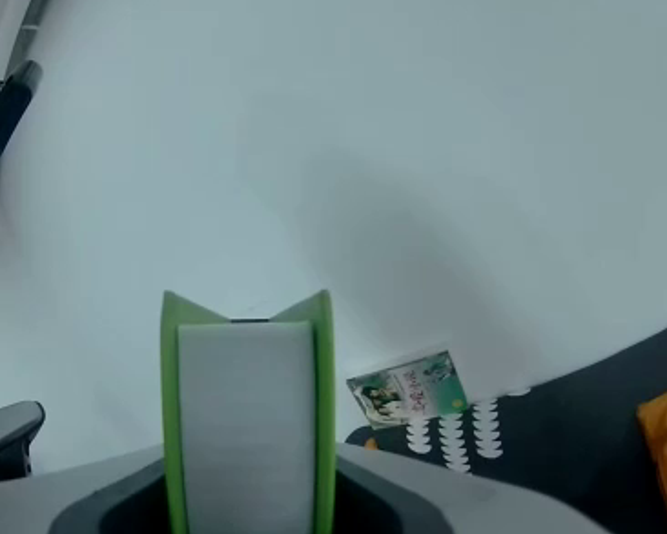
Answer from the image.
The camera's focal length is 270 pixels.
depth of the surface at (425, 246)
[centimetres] 48.3
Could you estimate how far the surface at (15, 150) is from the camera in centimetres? 84.2
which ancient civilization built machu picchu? machu picchu was built by the inca.
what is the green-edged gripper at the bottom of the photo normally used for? it's normally used for grabbing and holding things so they can be picked up or moved.
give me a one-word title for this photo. reaching
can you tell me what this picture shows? a gripper with green edges reaches over a plain white surface, with a small colorful printed packet or card near a dark area with white leaf-like shapes.
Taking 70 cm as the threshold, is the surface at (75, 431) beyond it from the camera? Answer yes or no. yes
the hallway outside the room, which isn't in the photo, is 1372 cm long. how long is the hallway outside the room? the hallway is 1372 cm long.
